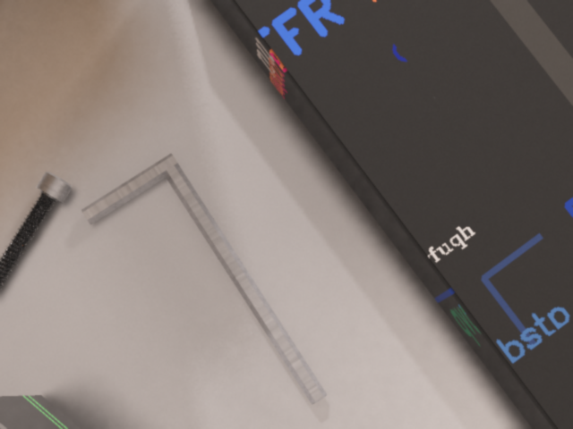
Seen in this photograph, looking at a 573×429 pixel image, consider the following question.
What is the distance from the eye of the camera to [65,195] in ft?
1.26

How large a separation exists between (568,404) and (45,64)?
0.19m

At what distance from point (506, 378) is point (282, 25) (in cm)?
11.9

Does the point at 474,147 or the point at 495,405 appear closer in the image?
the point at 474,147

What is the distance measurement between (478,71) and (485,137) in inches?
0.75

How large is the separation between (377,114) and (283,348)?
7.6 cm

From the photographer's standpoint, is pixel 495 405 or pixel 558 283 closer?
pixel 558 283

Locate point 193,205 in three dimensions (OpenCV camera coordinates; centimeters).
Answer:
(-2.8, -0.3, 38.6)

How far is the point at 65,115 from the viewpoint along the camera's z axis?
0.39m

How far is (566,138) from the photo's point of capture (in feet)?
1.17

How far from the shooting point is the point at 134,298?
0.39 metres

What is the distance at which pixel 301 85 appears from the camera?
14.15 inches

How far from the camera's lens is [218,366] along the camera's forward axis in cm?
38.4

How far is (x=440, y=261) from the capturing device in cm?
35.2

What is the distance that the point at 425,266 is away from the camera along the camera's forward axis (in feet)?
1.19

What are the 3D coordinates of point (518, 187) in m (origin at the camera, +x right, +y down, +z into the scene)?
(0.065, -0.008, 0.355)

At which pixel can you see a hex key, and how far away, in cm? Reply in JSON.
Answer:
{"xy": [222, 254], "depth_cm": 38.4}
